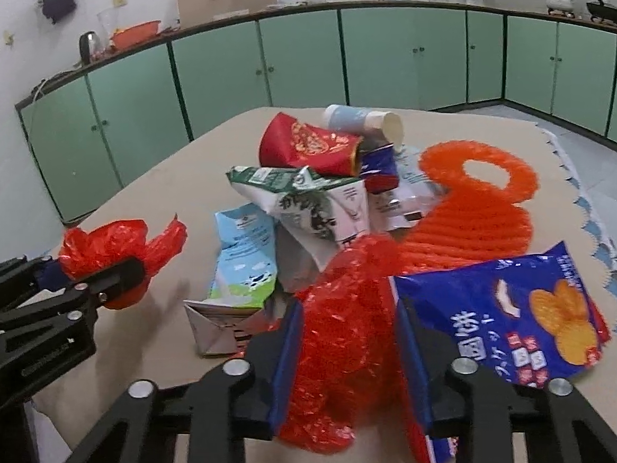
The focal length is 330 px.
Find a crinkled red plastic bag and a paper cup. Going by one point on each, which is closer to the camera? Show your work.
Crinkled red plastic bag: pixel (347, 373), depth ≈ 12.4 cm
Paper cup: pixel (376, 124), depth ≈ 28.5 cm
Depths: 12.4 < 28.5
Answer: crinkled red plastic bag
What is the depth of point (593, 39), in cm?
135.3
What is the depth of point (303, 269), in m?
0.196
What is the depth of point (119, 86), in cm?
114.9
